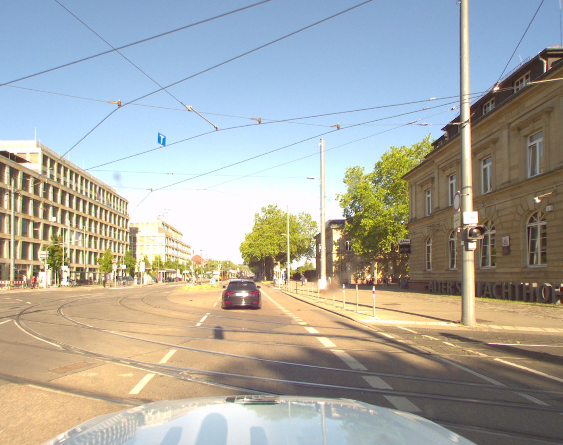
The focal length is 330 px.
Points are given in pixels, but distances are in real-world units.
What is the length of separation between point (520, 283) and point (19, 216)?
6250 centimetres

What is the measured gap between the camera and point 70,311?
13435 mm

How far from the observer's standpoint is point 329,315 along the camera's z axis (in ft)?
41.0

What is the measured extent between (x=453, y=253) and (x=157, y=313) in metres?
20.9

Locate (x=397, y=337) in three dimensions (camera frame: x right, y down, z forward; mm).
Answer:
(2776, 2761, 8035)

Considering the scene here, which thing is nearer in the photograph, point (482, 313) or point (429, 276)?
point (482, 313)

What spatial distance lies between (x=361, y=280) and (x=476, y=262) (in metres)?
31.3

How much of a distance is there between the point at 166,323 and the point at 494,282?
18349 millimetres

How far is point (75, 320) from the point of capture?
1052 centimetres

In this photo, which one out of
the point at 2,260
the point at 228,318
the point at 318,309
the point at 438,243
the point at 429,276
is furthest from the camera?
the point at 2,260

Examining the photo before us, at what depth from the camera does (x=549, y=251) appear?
1644cm

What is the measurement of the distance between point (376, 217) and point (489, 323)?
136ft

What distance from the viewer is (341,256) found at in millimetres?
57949

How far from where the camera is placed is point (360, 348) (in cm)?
675

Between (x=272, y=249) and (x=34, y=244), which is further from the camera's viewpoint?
(x=272, y=249)

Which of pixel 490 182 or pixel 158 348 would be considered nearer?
pixel 158 348

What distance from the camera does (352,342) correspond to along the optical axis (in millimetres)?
7218

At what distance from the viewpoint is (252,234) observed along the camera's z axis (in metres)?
74.3

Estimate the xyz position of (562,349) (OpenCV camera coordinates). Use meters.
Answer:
(5.49, 2.51, 6.84)

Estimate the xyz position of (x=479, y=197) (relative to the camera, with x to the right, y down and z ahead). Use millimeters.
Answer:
(11520, -1322, 21337)

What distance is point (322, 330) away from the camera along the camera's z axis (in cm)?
877

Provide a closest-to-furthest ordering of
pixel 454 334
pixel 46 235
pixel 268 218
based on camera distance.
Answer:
pixel 454 334 → pixel 46 235 → pixel 268 218

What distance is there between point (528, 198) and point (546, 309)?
6445 mm
